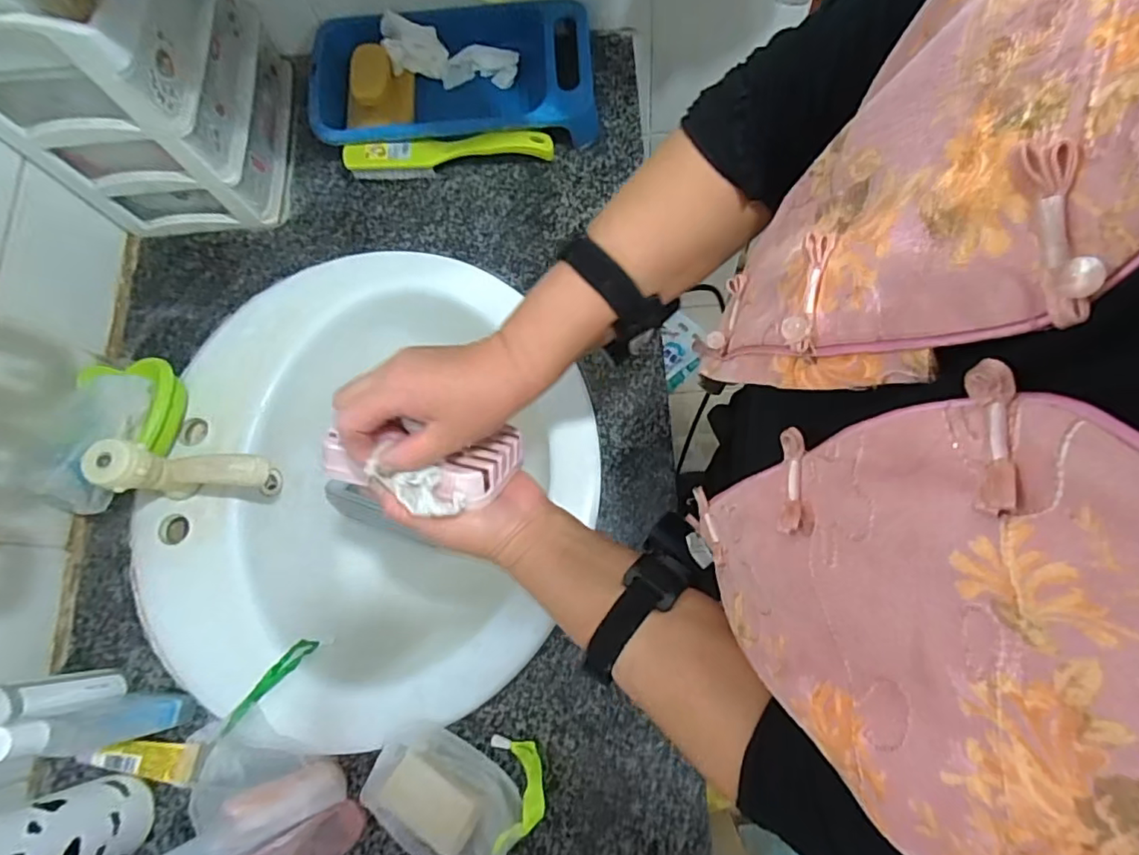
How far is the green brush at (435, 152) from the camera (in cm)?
66.3
